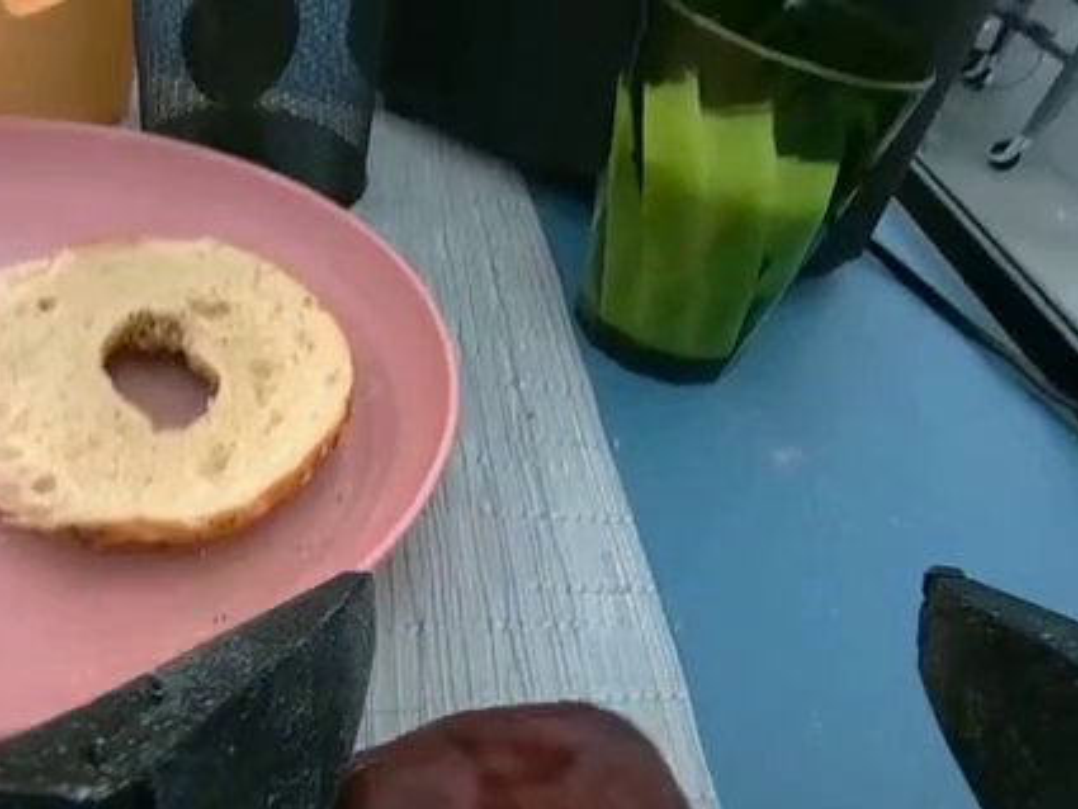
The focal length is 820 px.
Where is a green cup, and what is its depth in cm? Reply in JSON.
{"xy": [769, 90], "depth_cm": 21.7}
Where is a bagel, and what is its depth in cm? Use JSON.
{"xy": [115, 480], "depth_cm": 17.4}
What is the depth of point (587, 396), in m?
0.269
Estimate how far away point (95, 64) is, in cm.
27.4
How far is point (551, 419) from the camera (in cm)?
25.6
